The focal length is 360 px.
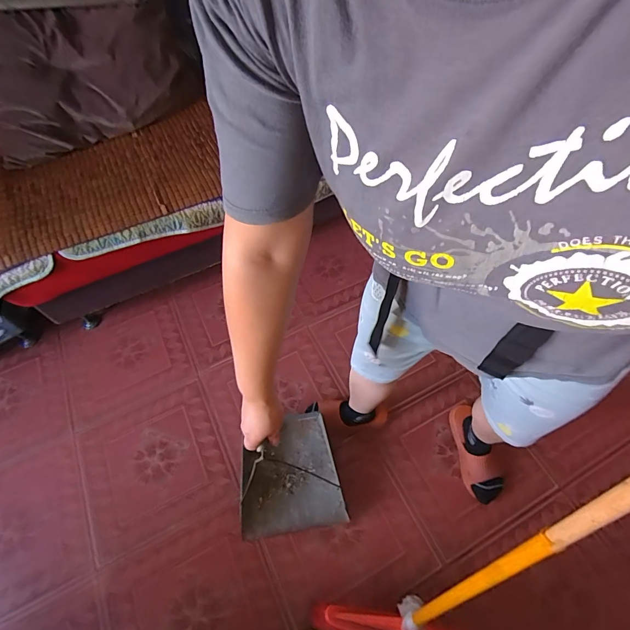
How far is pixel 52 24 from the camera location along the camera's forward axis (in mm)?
1013

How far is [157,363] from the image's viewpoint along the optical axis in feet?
3.993

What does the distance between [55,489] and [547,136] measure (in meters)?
1.342

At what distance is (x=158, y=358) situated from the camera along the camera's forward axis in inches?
48.34

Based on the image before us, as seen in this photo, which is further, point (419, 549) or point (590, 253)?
point (419, 549)

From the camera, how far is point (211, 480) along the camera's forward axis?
1020 mm

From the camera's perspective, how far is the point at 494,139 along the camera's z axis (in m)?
0.181

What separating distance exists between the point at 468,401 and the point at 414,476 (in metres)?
0.290

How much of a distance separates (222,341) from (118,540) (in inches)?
23.59

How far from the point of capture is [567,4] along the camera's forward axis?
141 millimetres

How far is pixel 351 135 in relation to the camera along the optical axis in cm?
22.6

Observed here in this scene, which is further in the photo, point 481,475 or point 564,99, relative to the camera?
point 481,475

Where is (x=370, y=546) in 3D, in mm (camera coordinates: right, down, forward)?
(142, 591, 930)

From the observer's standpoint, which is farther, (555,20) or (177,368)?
(177,368)

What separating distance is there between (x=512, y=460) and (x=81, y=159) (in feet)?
5.183

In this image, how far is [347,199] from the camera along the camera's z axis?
271 millimetres

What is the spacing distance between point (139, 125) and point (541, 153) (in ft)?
4.476

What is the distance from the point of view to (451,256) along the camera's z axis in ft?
0.786

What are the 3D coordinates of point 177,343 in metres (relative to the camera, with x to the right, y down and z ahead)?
(-0.471, 0.096, 1.245)

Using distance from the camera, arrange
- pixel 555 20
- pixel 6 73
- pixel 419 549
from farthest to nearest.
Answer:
pixel 6 73 > pixel 419 549 > pixel 555 20

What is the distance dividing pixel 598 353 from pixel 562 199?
280 mm

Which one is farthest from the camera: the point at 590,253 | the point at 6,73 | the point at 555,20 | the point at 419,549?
the point at 6,73

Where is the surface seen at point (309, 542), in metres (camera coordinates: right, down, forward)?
(-0.014, 0.596, 0.956)
